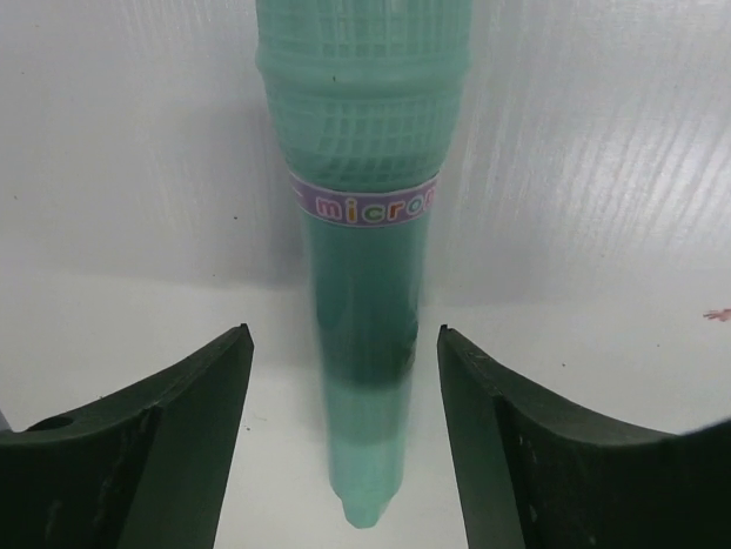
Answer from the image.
**Question:** Quick one: point (454, 162) or point (551, 413), which is farther out from the camera?
**Answer:** It would be point (454, 162).

**Question:** Now find how far point (551, 413) is from point (454, 162).
**Answer:** Just about 8.1 cm.

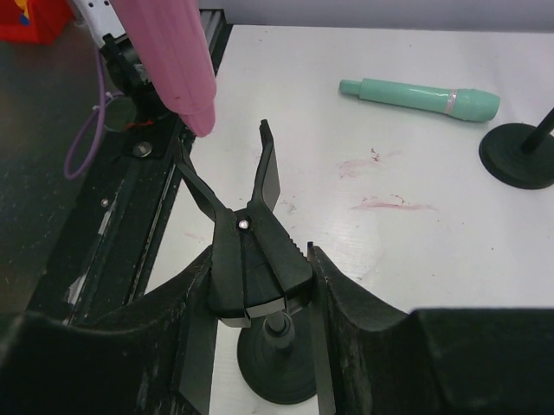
**Question:** Quick one: point (527, 52) or point (261, 369), which is farther out from the camera?
**Answer:** It would be point (527, 52).

**Question:** Now find how far point (261, 369) is from point (466, 262).
**Answer:** Just about 27.7 cm.

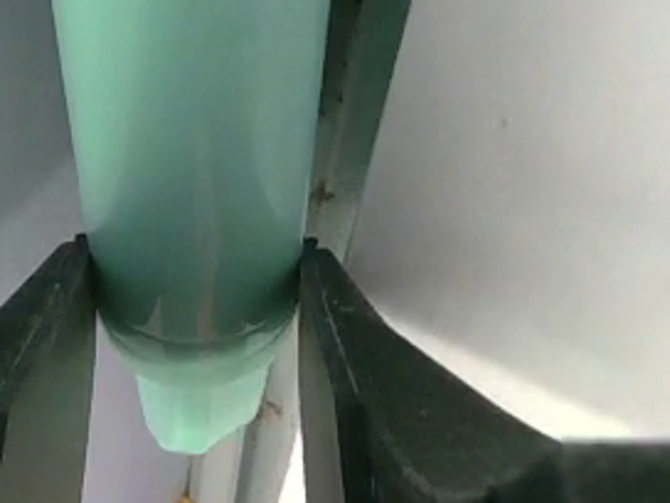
**Question:** Quick one: point (151, 77) or point (658, 415), which is farther out from the camera?
**Answer:** It would be point (658, 415).

**Question:** Now find how far point (580, 279) is from point (351, 366).
**Answer:** Just about 4.4 cm.

